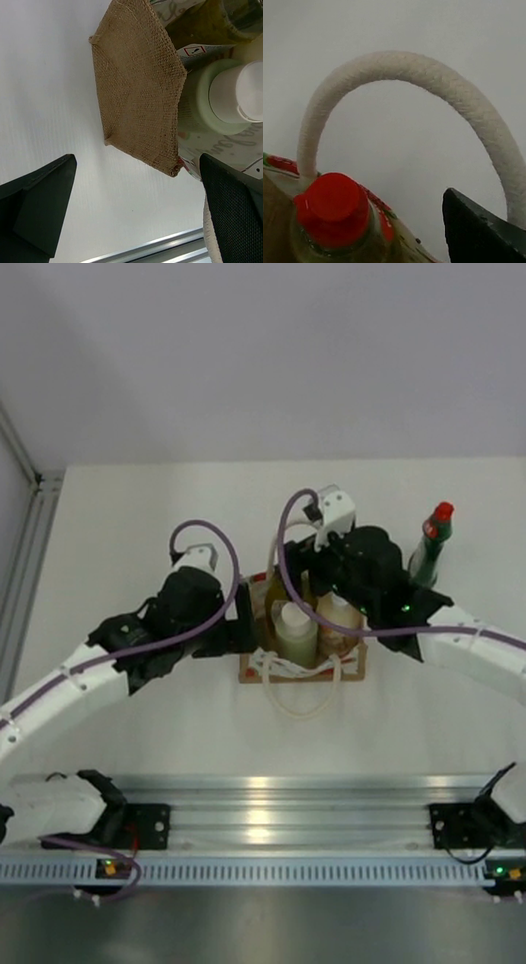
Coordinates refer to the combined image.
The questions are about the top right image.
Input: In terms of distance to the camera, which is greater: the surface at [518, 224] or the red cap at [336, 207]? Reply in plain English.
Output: Of the surface at [518, 224] and the red cap at [336, 207], the camera is farther from the red cap at [336, 207].
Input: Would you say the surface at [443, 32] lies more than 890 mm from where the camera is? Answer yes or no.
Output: No
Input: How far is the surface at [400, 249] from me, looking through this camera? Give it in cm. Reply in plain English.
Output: The surface at [400, 249] appears at a camera distance of 20.3 cm.
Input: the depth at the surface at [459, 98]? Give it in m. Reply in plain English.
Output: Relative to the camera, the surface at [459, 98] sits at a depth of 0.114 m.
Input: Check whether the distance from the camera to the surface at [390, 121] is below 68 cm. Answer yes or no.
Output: Yes
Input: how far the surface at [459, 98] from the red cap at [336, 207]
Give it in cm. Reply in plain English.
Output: The 3D distance between the surface at [459, 98] and the red cap at [336, 207] comes to 6.4 cm.
